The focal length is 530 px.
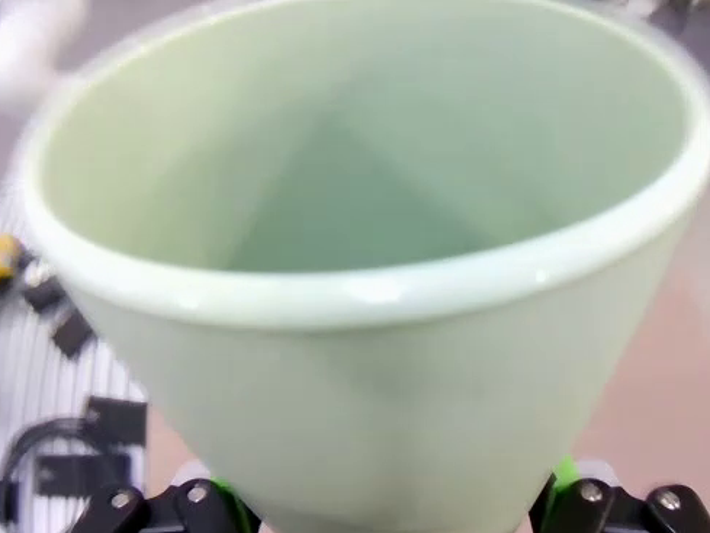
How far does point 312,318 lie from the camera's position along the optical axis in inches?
1.66

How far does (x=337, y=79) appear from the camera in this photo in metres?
0.104

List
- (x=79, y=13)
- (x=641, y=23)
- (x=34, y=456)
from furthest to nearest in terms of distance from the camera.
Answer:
(x=641, y=23)
(x=79, y=13)
(x=34, y=456)

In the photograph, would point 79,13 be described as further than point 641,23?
No

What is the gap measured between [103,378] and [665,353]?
69.8cm

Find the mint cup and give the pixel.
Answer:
(369, 403)

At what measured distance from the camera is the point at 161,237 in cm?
9.4

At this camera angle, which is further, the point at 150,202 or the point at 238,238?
the point at 238,238

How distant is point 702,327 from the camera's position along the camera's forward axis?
0.487 m

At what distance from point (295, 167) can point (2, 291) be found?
2.805 ft

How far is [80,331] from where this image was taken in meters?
0.700

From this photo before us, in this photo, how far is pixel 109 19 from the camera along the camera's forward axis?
2.738 metres

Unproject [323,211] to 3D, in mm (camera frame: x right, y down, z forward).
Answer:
(-7, -13, 120)

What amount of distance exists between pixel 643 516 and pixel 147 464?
0.473m

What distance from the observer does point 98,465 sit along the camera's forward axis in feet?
1.912

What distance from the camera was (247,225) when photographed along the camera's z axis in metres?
0.113

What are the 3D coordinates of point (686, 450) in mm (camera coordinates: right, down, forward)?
(314, 180, 415)
